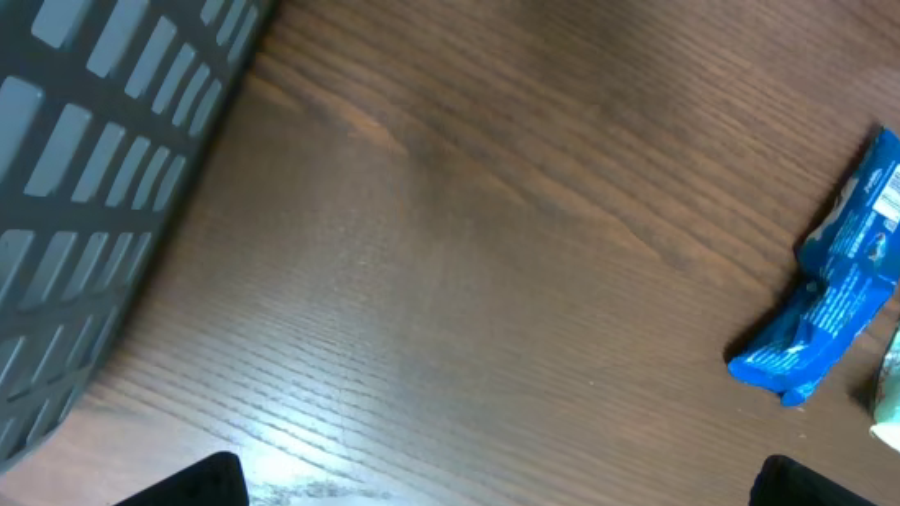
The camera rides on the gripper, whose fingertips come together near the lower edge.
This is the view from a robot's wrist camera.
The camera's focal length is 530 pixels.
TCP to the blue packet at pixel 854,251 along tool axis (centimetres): 21
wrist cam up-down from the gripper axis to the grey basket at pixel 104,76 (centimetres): up by 6
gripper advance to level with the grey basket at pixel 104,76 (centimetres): 11
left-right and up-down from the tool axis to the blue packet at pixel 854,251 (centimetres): right by 20, down by 4
